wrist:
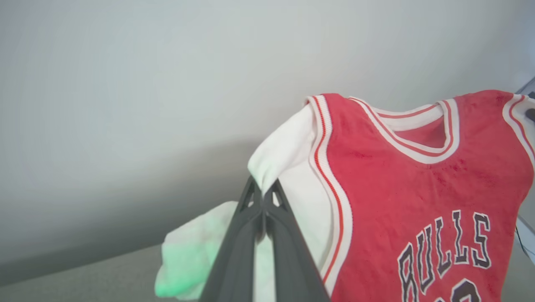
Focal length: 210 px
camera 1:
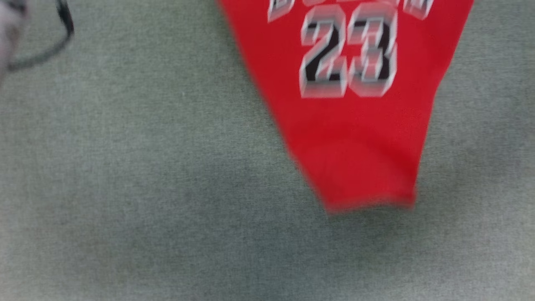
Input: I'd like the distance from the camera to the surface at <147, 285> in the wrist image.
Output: 181 millimetres.
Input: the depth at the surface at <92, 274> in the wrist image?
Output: 173 millimetres.
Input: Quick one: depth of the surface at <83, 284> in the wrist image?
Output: 165 millimetres.
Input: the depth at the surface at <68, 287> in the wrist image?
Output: 160 millimetres.
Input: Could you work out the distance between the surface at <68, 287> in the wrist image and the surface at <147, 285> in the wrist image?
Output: 61 millimetres.
